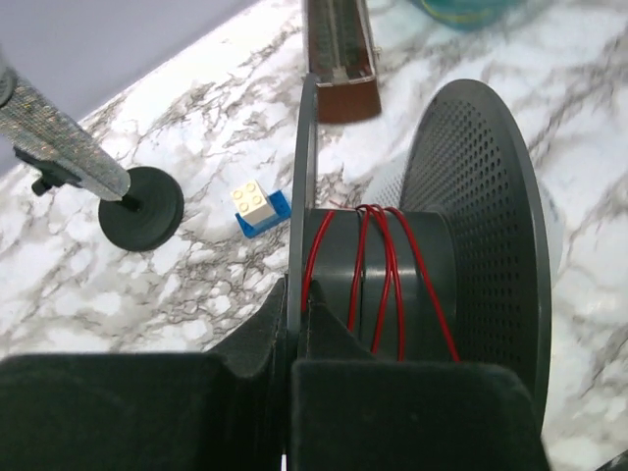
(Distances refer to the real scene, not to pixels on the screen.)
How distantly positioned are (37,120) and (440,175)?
0.854 ft

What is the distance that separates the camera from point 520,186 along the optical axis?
0.116 m

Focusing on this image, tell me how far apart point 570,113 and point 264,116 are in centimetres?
38.1

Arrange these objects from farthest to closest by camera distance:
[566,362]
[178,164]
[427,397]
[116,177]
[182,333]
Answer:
[178,164], [182,333], [566,362], [116,177], [427,397]

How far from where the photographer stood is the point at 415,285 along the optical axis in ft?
0.526

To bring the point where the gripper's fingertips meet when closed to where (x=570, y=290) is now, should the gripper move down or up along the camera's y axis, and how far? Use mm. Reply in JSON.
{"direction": "down", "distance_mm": 37}

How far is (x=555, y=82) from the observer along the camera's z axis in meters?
0.468

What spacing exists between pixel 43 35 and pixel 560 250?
2.016 ft

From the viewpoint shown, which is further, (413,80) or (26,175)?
(26,175)

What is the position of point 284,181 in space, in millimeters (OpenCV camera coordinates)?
(-42, -76, 492)

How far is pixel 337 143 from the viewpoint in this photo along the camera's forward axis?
0.493 metres

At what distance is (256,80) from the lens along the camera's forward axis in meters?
0.528

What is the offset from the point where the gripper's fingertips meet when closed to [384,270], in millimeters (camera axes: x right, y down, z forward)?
(35, -6, 12)

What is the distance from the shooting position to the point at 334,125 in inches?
19.59

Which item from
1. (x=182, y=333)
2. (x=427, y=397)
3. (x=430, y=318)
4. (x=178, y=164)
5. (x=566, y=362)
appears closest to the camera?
(x=427, y=397)

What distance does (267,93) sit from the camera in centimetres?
52.2

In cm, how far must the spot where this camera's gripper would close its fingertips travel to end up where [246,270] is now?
33.6

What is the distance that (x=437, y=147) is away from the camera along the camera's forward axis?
0.599 ft

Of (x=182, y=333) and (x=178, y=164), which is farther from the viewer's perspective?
(x=178, y=164)

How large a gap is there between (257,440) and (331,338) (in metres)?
0.032

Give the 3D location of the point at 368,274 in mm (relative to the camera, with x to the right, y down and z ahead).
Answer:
(21, 14, 160)

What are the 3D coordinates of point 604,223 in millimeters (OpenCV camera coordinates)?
(324, -19, 427)

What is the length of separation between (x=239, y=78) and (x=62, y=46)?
0.216 m

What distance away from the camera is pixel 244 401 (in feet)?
0.155

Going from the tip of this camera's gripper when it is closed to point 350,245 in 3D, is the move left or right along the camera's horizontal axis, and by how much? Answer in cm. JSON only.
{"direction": "right", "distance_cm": 2.1}

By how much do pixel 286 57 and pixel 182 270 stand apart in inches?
12.64

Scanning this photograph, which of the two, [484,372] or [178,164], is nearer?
[484,372]
